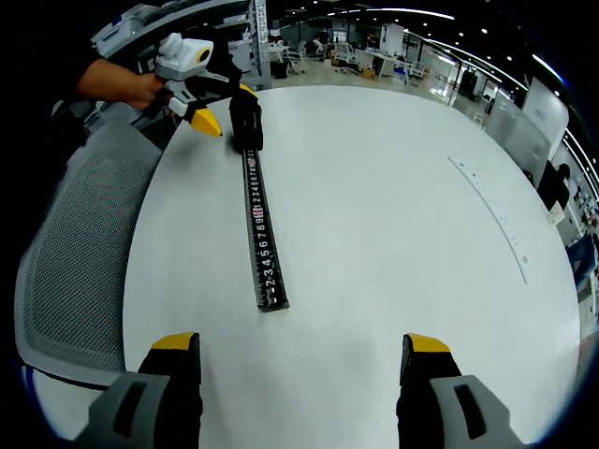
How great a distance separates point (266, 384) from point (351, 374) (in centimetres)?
7.1

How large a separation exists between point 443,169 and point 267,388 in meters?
0.378

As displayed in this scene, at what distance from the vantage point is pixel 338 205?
217 millimetres

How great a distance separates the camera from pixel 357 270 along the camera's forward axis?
178 mm

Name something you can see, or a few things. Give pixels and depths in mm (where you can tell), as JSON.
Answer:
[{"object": "blade", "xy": [258, 235], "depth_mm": 187}, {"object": "grey mesh chair", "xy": [65, 271]}]

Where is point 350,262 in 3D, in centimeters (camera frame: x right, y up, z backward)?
(4.6, -2.3, -18.3)

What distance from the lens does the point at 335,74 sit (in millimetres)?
2681

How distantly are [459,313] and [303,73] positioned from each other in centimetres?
401.3

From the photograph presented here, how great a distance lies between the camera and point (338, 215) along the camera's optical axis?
210 millimetres

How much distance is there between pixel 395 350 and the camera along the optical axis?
0.139 meters

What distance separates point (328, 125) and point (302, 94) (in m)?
0.203

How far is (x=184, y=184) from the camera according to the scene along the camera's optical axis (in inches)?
9.79

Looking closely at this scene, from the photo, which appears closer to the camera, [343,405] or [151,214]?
[343,405]

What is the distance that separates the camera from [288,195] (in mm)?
226

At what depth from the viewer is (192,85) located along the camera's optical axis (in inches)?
7.88

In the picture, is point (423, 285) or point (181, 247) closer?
point (423, 285)

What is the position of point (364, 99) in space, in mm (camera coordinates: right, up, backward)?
(154, 344, -387)

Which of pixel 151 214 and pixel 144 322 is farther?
pixel 151 214
